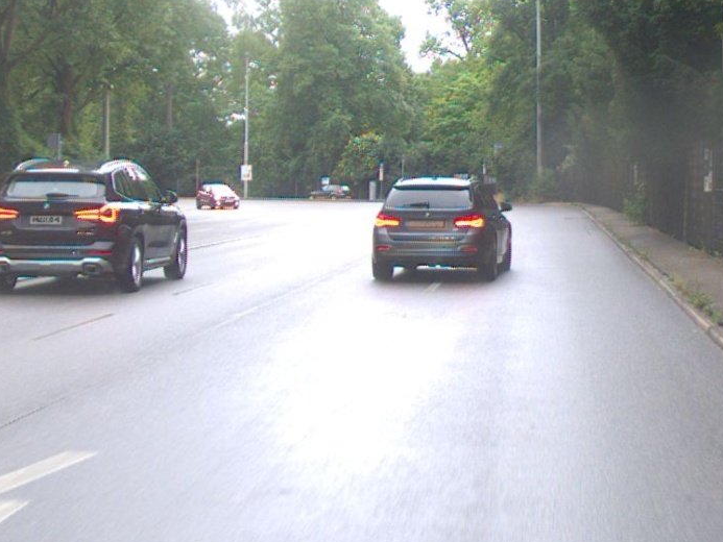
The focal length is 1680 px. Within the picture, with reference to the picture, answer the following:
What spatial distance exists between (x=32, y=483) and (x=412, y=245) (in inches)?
597

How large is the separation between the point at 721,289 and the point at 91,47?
61853 mm

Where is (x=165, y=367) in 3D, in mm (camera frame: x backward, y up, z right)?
(-13402, -708, -1505)

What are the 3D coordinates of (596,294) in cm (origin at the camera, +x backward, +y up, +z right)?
(-2122, -29, 297)

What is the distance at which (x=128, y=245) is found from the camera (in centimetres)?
2165

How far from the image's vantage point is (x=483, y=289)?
73.0 feet

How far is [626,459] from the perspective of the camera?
29.8ft

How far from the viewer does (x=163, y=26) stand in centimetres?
6860

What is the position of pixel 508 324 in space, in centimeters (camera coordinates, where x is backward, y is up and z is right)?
(-1726, -53, 150)

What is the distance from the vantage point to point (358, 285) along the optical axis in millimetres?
23244

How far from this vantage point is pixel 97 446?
964 centimetres

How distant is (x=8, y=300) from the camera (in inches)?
810

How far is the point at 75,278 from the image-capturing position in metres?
21.0

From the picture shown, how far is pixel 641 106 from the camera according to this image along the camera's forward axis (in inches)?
1349

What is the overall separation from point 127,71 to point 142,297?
60231 millimetres
